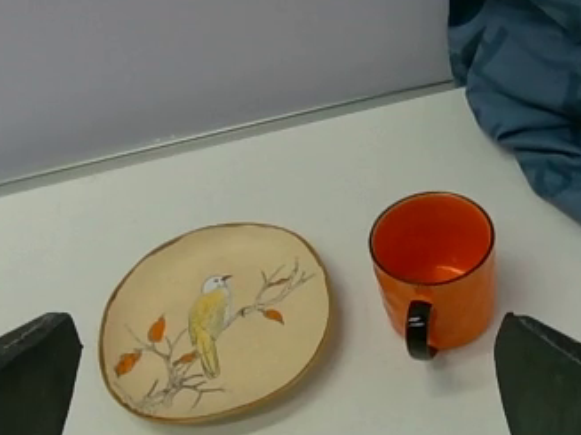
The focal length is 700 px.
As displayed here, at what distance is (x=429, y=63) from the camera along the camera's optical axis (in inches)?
29.84

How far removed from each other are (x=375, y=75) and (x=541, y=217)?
0.258 meters

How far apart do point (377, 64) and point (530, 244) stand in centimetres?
27.7

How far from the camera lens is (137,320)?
590mm

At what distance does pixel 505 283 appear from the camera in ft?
1.816

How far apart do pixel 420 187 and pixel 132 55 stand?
1.055ft

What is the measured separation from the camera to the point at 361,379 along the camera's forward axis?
1.703ft

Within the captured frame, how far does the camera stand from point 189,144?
2.556 feet

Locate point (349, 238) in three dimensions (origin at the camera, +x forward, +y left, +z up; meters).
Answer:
(0.622, -0.052, -0.019)

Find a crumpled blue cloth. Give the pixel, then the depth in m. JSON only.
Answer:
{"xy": [551, 64], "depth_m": 0.603}

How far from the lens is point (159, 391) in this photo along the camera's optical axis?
0.537 metres

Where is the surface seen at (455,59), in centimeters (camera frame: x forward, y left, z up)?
(73.0, -17.1, 16.4)

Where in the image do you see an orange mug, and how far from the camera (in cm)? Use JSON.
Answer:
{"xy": [434, 265], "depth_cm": 54.6}

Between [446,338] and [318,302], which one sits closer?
[446,338]

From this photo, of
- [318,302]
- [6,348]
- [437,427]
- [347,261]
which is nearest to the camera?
[6,348]

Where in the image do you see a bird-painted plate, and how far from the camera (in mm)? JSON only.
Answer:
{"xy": [215, 322], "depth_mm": 574}

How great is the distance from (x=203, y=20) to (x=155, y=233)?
217mm

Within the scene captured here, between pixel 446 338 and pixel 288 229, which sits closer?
pixel 446 338

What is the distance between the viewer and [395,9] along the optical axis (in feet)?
2.326

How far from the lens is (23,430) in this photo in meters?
0.119
